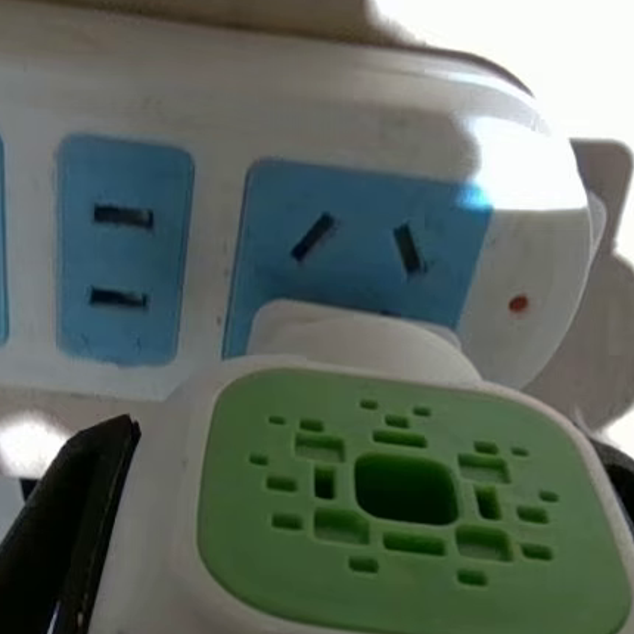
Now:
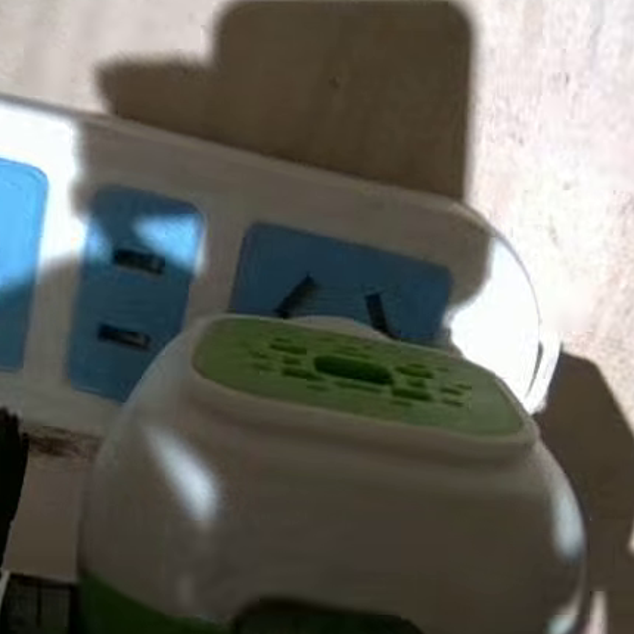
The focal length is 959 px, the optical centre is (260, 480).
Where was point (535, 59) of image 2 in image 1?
out of view
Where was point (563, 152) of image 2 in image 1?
[605, 24]
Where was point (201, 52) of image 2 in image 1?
out of view
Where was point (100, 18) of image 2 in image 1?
out of view
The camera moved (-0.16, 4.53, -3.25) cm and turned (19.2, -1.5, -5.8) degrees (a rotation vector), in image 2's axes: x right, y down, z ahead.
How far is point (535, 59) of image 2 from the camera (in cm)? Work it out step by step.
In image 1: out of view, so can't triangulate
Depth by eye ≈ 15.8 cm
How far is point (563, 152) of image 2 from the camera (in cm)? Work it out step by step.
In image 1: (605, 24)
Lens distortion: small
Without the rotation = (605, 24) rotated by (-19.2, 1.5, 5.8) degrees = (628, 407)
Disparity in y = 407 - 152 = 255 px
Pixels from centre = 407 - 480 = -73 px
Depth = (focal length × move down - pixels from centre × move ahead) / disparity = (959 × 4.53 - (-73) × (-3.25)) / 255 = (4344.27 - 237.25) / 255 = 4107.02 / 255 = 16.1 cm
